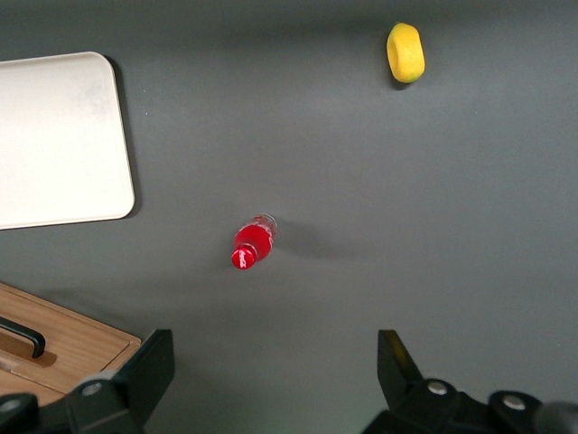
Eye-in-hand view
### how far the surface at (415, 108) from the surface at (284, 74)
1) 55.5 centimetres
2) 34.9 centimetres
3) 22.0 centimetres
4) 13.8 centimetres
3

### Is the surface at (93, 98) less than 30 centimetres away from where the picture was taken?
1) Yes
2) No
2

### Is the surface at (203, 74) less than 73 centimetres from the camera?
1) No
2) Yes
2

### Find the distance between the surface at (422, 342) and the camera.
1) 62.5 centimetres
2) 32.3 centimetres
1

### quick q: the surface at (60, 237) under 98 centimetres from the cam?
1) Yes
2) No
1

### Let me know the depth of the surface at (415, 108).
1) 56.0 centimetres
2) 34.0 centimetres
1

